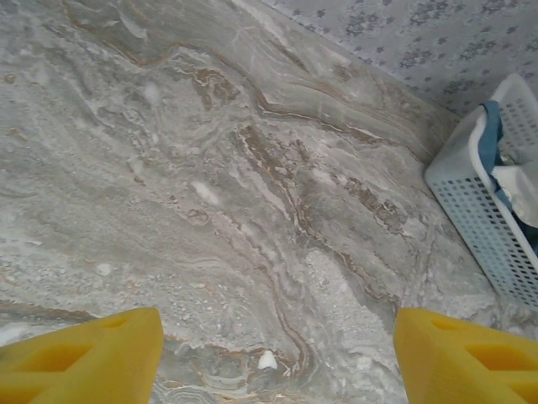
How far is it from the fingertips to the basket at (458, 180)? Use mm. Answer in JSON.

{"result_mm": 448}

